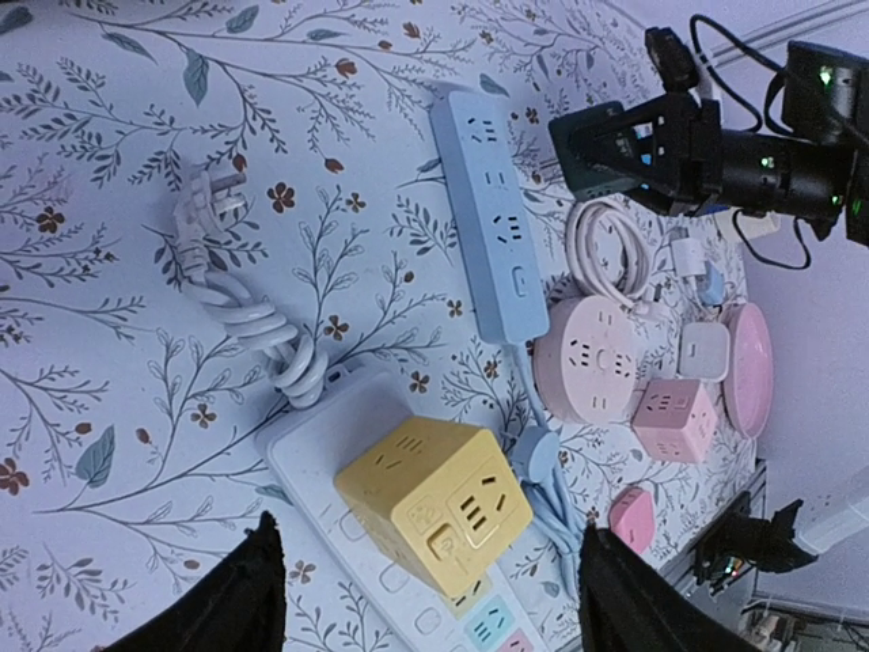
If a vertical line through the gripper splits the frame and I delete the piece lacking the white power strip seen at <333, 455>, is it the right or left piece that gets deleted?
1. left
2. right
2
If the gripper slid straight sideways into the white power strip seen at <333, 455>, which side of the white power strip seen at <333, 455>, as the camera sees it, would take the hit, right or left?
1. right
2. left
1
